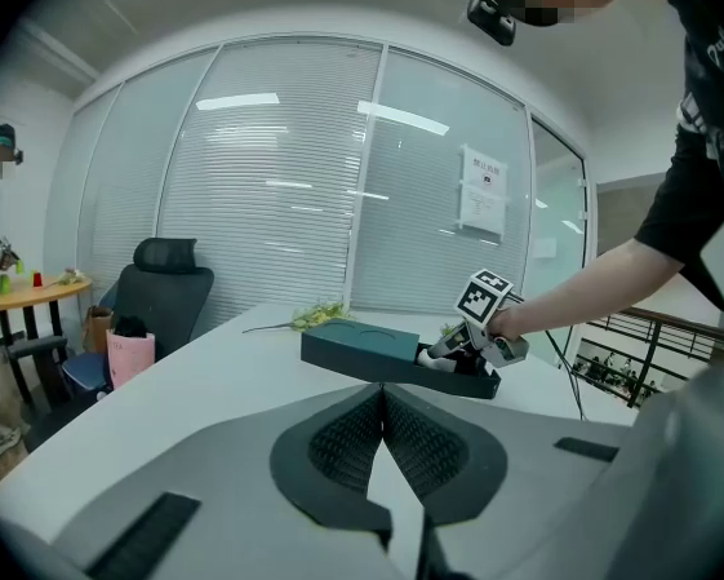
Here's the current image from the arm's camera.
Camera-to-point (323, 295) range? 937 mm
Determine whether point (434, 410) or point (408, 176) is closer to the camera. Point (434, 410)
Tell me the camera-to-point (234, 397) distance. 273 mm
